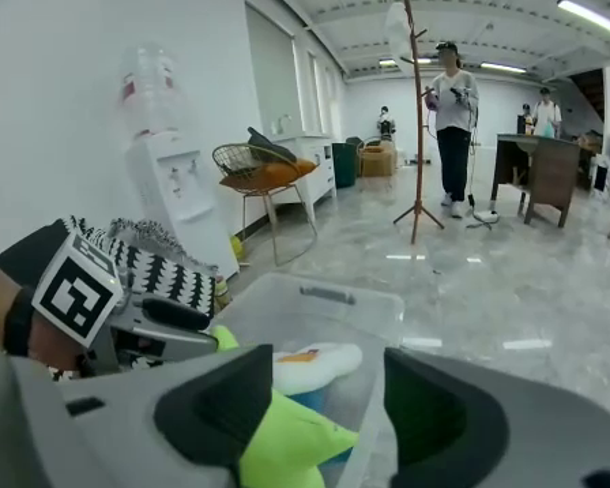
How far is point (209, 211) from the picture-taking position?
1054 mm

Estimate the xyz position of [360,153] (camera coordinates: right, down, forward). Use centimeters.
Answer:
(101.0, -171.5, 362.1)

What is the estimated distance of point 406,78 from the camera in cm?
399.6

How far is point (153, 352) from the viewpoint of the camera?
0.563ft

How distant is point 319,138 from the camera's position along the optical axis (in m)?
2.00

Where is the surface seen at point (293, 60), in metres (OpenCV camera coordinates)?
(-0.248, -2.891, 2.666)

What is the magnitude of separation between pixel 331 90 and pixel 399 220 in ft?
13.39

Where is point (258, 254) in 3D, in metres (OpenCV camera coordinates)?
(-0.338, 0.073, 1.479)

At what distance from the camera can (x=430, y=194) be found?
90.85 inches

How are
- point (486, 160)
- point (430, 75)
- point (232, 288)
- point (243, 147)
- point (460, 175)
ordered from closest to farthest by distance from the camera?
1. point (243, 147)
2. point (232, 288)
3. point (460, 175)
4. point (486, 160)
5. point (430, 75)

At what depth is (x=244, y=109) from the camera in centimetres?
162.9

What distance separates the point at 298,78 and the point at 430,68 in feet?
12.51

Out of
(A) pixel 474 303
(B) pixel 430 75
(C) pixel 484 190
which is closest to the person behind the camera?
(A) pixel 474 303

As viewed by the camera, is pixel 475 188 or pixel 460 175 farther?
pixel 475 188

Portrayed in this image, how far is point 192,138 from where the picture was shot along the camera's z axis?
90.9 cm

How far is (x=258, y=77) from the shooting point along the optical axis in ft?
6.48

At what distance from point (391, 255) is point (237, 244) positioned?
3.326 ft

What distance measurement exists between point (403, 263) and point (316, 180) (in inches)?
49.19

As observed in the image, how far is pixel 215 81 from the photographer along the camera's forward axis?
1.29 m

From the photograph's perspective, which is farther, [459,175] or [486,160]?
[486,160]

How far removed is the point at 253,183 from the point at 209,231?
357 millimetres

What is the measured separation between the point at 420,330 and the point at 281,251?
40.33 inches

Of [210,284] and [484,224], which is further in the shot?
[484,224]
